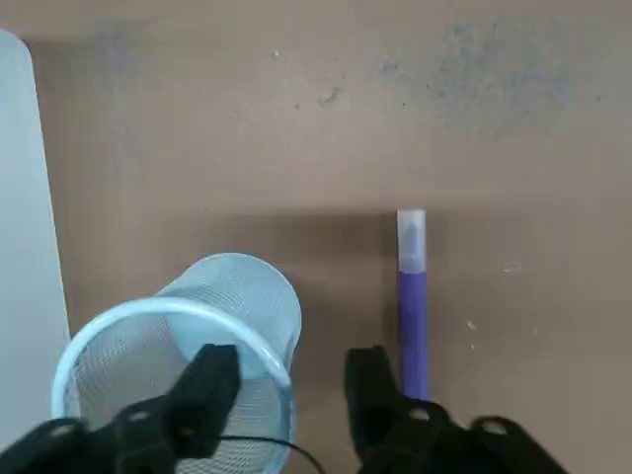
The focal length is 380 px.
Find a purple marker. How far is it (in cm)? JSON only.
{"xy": [412, 316], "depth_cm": 22.4}
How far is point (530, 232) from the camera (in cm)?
22.1
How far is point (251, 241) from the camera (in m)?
0.225
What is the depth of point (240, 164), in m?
0.217
